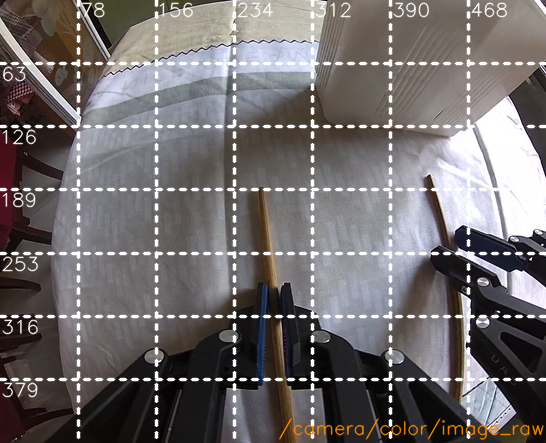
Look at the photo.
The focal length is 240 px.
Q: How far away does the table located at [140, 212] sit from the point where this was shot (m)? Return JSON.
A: {"answer_m": 0.135}
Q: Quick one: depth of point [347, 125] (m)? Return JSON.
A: {"answer_m": 0.154}
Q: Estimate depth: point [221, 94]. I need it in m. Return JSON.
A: {"answer_m": 0.158}
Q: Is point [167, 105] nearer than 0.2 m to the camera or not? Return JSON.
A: {"answer": true}
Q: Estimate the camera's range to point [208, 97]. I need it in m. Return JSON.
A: {"answer_m": 0.157}
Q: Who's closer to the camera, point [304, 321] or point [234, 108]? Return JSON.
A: {"answer": "point [304, 321]"}
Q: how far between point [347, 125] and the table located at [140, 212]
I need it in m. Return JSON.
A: {"answer_m": 0.152}
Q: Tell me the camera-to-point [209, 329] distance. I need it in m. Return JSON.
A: {"answer_m": 0.120}
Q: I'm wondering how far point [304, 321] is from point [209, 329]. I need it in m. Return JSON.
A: {"answer_m": 0.065}
